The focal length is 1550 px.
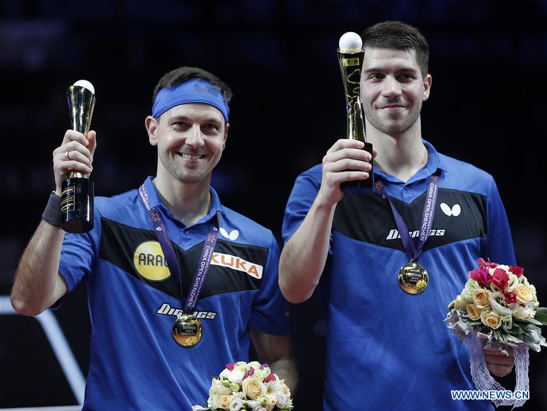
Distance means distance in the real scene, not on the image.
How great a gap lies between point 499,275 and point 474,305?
0.15m

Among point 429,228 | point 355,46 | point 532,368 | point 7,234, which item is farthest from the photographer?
point 7,234

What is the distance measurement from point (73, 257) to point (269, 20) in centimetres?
774

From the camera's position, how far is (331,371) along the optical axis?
21.0 ft

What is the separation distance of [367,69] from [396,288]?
1.01 meters

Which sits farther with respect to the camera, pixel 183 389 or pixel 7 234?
pixel 7 234

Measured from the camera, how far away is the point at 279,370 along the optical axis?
6664 millimetres

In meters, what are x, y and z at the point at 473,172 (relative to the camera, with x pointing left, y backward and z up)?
(-0.89, -6.94, 0.15)

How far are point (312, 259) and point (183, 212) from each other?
1170 mm

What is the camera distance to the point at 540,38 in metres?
14.1

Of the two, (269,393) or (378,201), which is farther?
(378,201)

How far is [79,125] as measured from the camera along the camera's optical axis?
223 inches

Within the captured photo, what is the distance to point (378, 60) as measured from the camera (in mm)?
6652

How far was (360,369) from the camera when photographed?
6.22 metres

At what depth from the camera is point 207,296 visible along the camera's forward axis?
642 cm

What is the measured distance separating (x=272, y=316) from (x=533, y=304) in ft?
4.33

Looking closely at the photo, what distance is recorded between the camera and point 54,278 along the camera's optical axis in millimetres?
5746

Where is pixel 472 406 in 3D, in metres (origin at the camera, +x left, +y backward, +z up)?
(-0.80, -6.20, -0.80)

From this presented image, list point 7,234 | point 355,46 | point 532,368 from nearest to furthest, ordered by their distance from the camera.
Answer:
point 355,46
point 532,368
point 7,234

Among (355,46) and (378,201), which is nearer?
(355,46)

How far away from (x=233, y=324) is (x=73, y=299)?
2422 millimetres

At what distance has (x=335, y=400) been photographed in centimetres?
630

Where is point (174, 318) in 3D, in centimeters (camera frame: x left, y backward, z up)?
(40, -628, -46)
